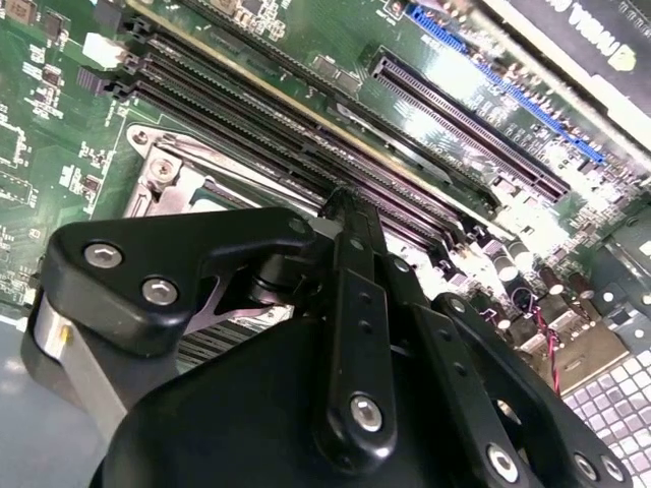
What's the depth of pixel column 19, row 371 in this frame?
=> It's about 18.2 centimeters away.
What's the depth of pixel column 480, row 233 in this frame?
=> It's about 15.9 centimeters away.
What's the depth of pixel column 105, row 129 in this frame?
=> It's about 14.7 centimeters away.
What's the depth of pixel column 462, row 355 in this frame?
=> It's about 8.7 centimeters away.
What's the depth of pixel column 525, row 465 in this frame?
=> It's about 6.8 centimeters away.
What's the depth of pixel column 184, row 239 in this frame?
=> It's about 8.7 centimeters away.
